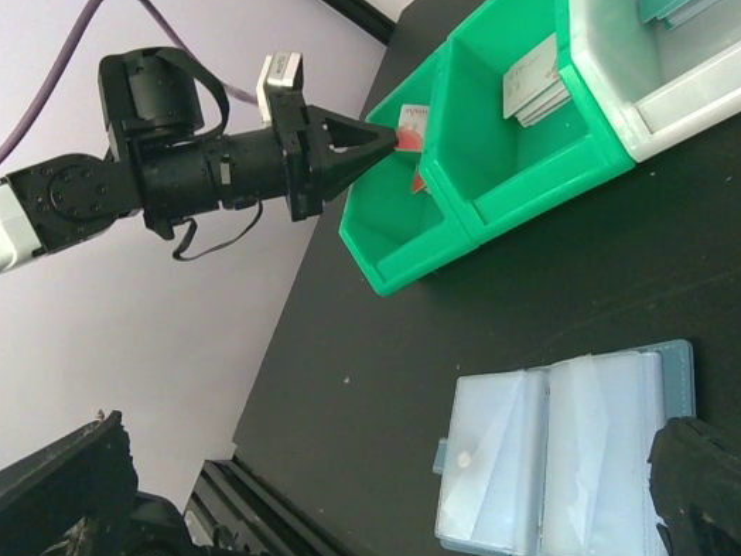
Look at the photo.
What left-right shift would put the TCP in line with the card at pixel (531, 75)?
0.110 metres right
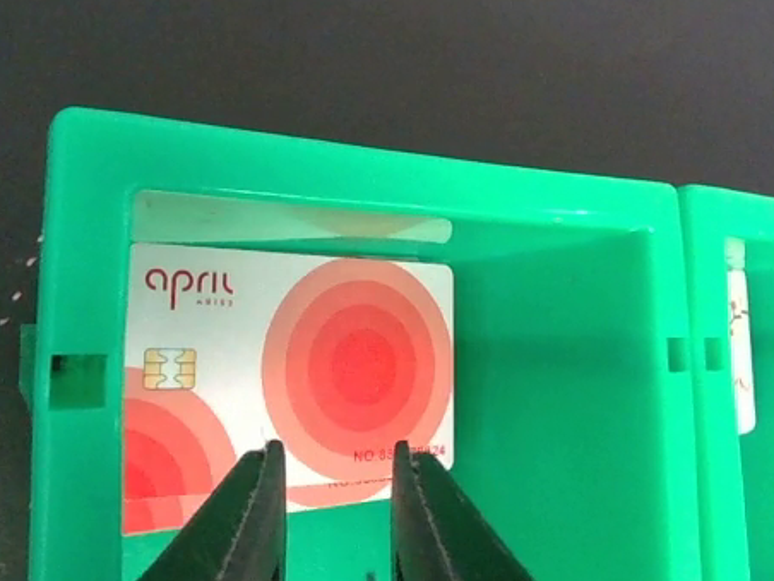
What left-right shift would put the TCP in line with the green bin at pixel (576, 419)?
0.052 metres right
